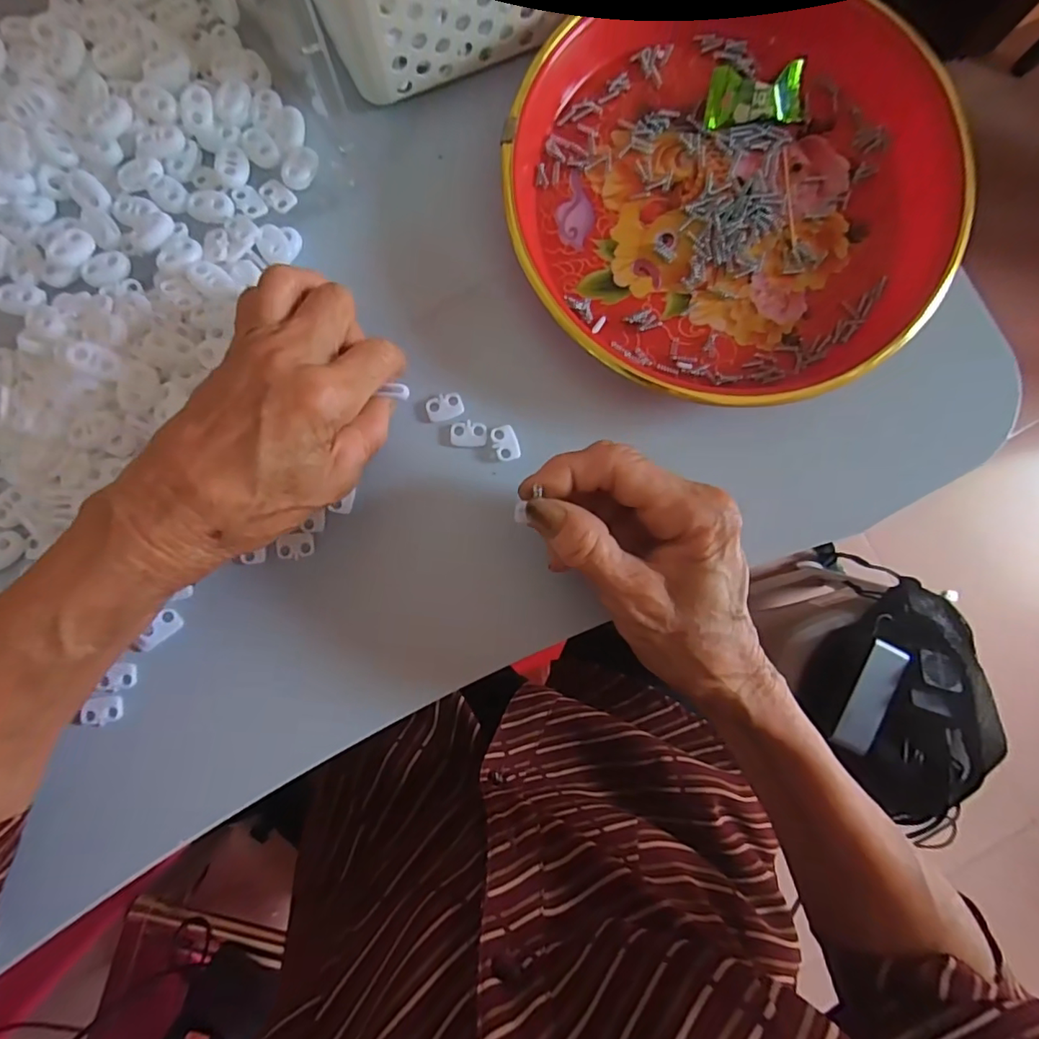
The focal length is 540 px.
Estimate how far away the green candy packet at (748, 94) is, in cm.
27.8
